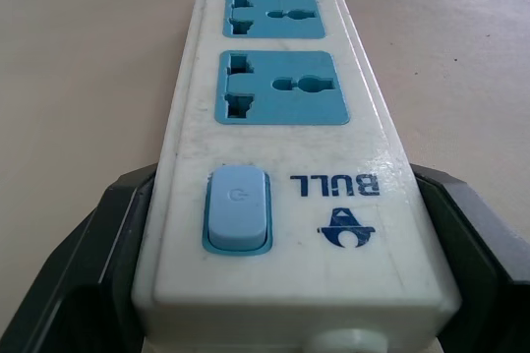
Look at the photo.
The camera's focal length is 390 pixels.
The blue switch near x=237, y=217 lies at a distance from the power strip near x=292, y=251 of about 0.012 metres.
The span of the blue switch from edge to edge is 0.012 metres.
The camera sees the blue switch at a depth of 0.071 metres.
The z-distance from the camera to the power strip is 0.070 metres.
